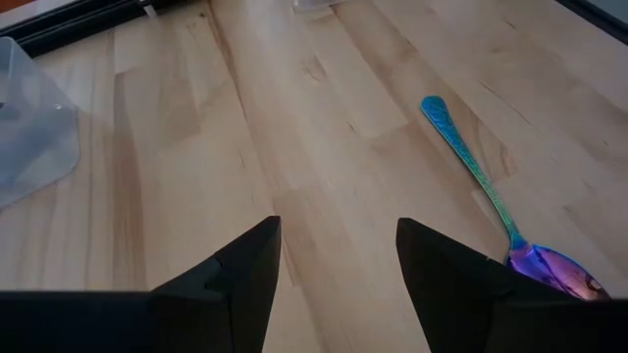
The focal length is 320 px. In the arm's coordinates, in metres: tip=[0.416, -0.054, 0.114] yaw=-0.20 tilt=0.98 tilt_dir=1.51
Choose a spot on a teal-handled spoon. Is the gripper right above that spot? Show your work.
Teal-handled spoon: at (533, 259)
Where the gripper would land: (371, 313)
Error right in the image ≈ 0.100 m
Error up in the image ≈ 0.022 m
Image right, in the arm's axes = (cos(yaw), sin(yaw)) = (cos(-0.20), sin(-0.20)) = (0.980, -0.199)
Image up, in the arm's axes = (-sin(yaw), cos(yaw)) = (0.199, 0.980)
Move = error right × image right + error up × image up = 0.100 × (0.980, -0.199) + 0.022 × (0.199, 0.980) = (0.102, 0.002) m
Target = tip + move = (0.416, -0.054) + (0.102, 0.002) = (0.518, -0.052) m
Length of the move = √(0.102² + 0.002²) = 0.102 m
Lined up (within 0.02 m)? 0.102 ≥ 0.02, so no
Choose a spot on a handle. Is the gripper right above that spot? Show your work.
Handle: at (433, 104)
Where the gripper would land: (371, 313)
Error right in the image ≈ 0.072 m
Error up in the image ≈ 0.167 m
Image right, in the arm's axes = (cos(yaw), sin(yaw)) = (cos(-0.20), sin(-0.20)) = (0.980, -0.199)
Image up, in the arm's axes = (-sin(yaw), cos(yaw)) = (0.199, 0.980)
Move = error right × image right + error up × image up = 0.072 × (0.980, -0.199) + 0.167 × (0.199, 0.980) = (0.104, 0.149) m
Target = tip + move = (0.416, -0.054) + (0.104, 0.149) = (0.520, 0.095) m
Length of the move = √(0.104² + 0.149²) = 0.182 m
Lined up (within 0.02 m)? 0.182 ≥ 0.02, so no
